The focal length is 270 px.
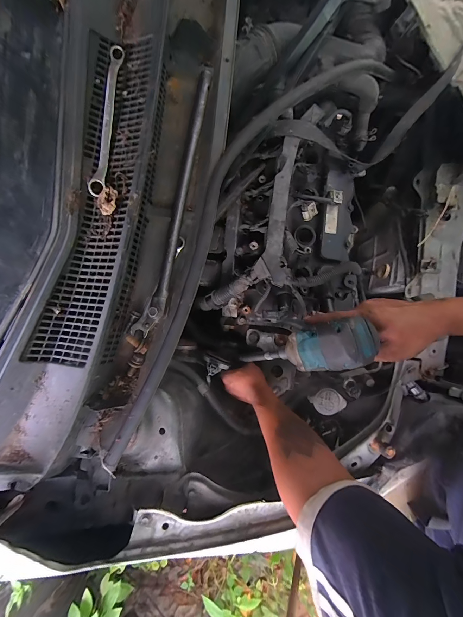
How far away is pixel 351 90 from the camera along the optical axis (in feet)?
1.493

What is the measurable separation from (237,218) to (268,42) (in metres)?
0.283

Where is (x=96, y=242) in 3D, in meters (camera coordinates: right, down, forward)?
(-0.176, -0.086, 0.347)

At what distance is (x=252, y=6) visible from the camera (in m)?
0.621

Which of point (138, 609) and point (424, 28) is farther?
point (138, 609)

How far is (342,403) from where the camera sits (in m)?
0.502

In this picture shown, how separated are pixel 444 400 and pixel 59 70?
0.789m

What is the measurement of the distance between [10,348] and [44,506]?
0.874 ft

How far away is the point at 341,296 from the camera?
1.722 feet

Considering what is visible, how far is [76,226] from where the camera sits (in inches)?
13.24

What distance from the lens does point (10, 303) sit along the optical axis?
0.319 m

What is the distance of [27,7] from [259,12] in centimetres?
57.4

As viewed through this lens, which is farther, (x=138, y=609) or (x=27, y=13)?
(x=138, y=609)

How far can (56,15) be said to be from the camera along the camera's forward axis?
31.7 centimetres

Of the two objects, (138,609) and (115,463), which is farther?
(138,609)

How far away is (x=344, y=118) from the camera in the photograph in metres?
0.509

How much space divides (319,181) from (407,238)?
0.281 m

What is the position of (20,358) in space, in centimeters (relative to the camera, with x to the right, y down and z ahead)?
(-25.7, 6.1, 32.4)

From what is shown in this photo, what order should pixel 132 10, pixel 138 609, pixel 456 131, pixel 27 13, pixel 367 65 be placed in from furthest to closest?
pixel 138 609 > pixel 456 131 > pixel 367 65 > pixel 132 10 > pixel 27 13

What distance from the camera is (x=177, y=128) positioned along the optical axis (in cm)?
38.2

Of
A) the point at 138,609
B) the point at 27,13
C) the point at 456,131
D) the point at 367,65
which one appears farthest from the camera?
the point at 138,609

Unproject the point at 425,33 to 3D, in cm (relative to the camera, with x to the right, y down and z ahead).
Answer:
(32.6, -46.1, 44.7)

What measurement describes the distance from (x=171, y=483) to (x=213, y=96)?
0.598 metres
